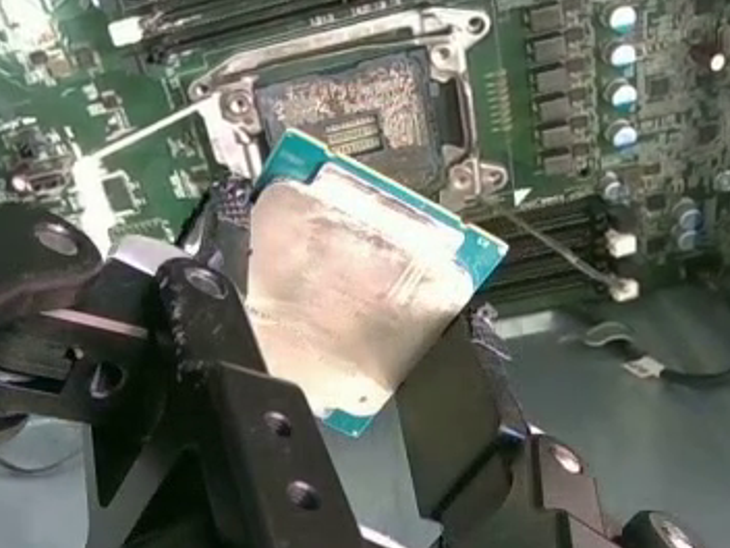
How far into the scene is the spot at pixel (320, 61), counting from the camera, in cm?
28.2
what is distance of the spot at pixel (40, 15) to the camera
Answer in cm.
26.9
Q: distance between the spot at pixel (23, 418) and the spot at pixel (135, 449), in cm?
1.5
I'd like the distance from the camera to the spot at pixel (438, 268). Answer in cm.
14.6
Could you work out the distance between the spot at pixel (320, 61) and the spot at pixel (438, 268), in cm?
15.5
Between the spot at pixel (23, 418) and the spot at pixel (166, 57), which is at greater depth?
spot at pixel (166, 57)
is the spot at pixel (710, 133) closer than 10 centimetres to the camera
(Y/N)
N.
